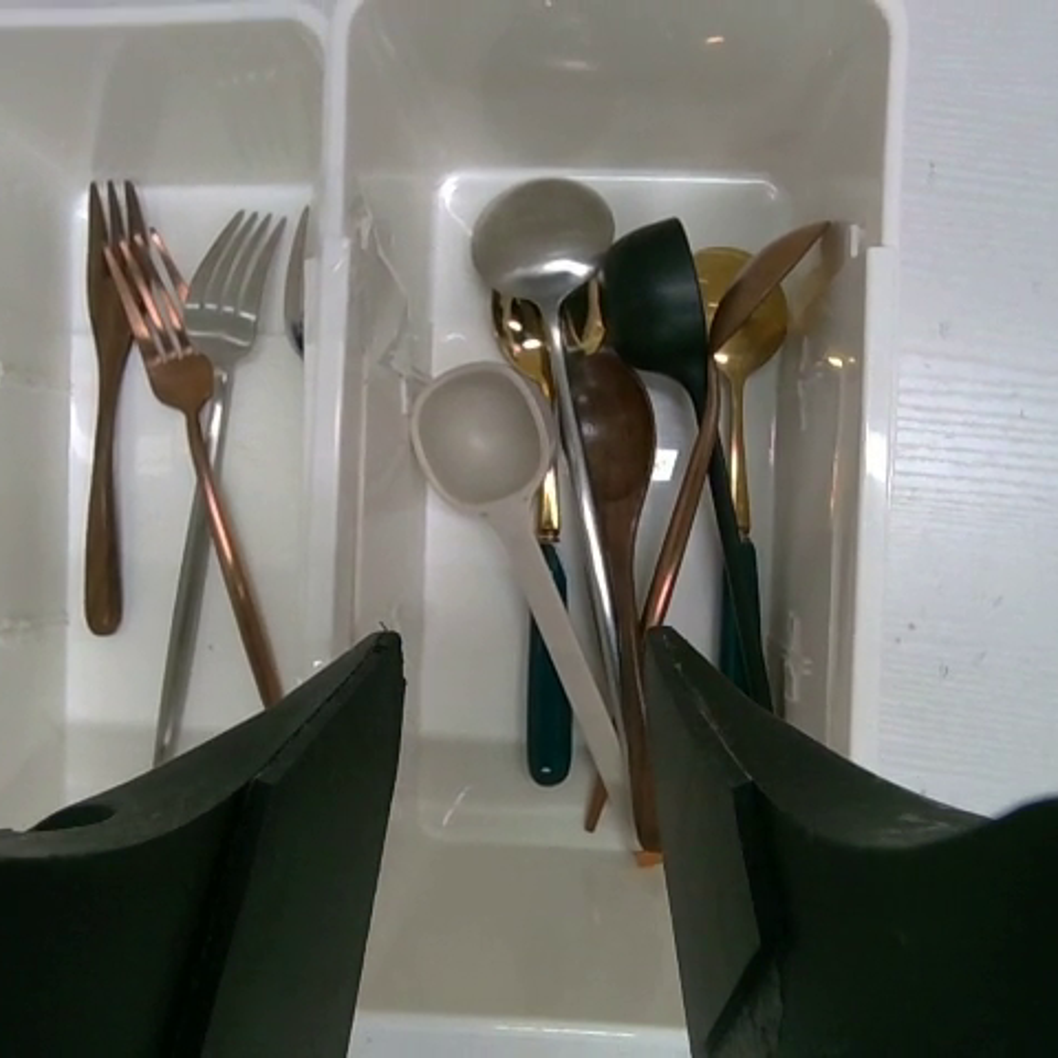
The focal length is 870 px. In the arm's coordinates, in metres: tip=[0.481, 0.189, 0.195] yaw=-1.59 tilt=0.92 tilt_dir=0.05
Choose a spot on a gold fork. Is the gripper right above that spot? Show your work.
Gold fork: at (179, 373)
Going straight down, the gripper lands at: (578, 610)
Offset right in the picture ≈ -0.141 m
Offset up in the picture ≈ 0.085 m
Picture right, in the arm's axes = (cos(yaw), sin(yaw)) = (cos(-1.59), sin(-1.59)) = (-0.019, -1.000)
Picture up, in the arm's axes = (-sin(yaw), cos(yaw)) = (1.000, -0.019)
Move = offset right × picture right + offset up × picture up = -0.141 × (-0.019, -1.000) + 0.085 × (1.000, -0.019) = (0.088, 0.139) m
Goal = tip + move = (0.481, 0.189) + (0.088, 0.139) = (0.569, 0.328) m
Distance to move = √(0.088² + 0.139²) = 0.165 m
Lined up (within 0.02 m)? 0.165 ≥ 0.02, so no
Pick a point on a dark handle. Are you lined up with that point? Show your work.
Dark handle: at (552, 717)
Going straight down, the gripper lands at: (578, 610)
Offset right in the picture ≈ -0.009 m
Offset up in the picture ≈ -0.036 m
Picture right, in the arm's axes = (cos(yaw), sin(yaw)) = (cos(-1.59), sin(-1.59)) = (-0.019, -1.000)
Picture up, in the arm's axes = (-sin(yaw), cos(yaw)) = (1.000, -0.019)
Move = offset right × picture right + offset up × picture up = -0.009 × (-0.019, -1.000) + (-0.036) × (1.000, -0.019) = (-0.036, 0.010) m
Goal = tip + move = (0.481, 0.189) + (-0.036, 0.010) = (0.445, 0.199) m
Distance to move = √((-0.036)² + 0.010²) = 0.037 m
Lined up (within 0.02 m)? 0.037 ≥ 0.02, so no
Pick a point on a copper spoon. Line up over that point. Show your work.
Copper spoon: at (616, 417)
Going straight down, the gripper lands at: (578, 610)
Offset right in the picture ≈ 0.015 m
Offset up in the picture ≈ 0.062 m
Picture right, in the arm's axes = (cos(yaw), sin(yaw)) = (cos(-1.59), sin(-1.59)) = (-0.019, -1.000)
Picture up, in the arm's axes = (-sin(yaw), cos(yaw)) = (1.000, -0.019)
Move = offset right × picture right + offset up × picture up = 0.015 × (-0.019, -1.000) + 0.062 × (1.000, -0.019) = (0.062, -0.016) m
Goal = tip + move = (0.481, 0.189) + (0.062, -0.016) = (0.543, 0.173) m
Distance to move = √(0.062² + (-0.016)²) = 0.064 m
Lined up before moving (within 0.02 m)? 0.064 ≥ 0.02, so no
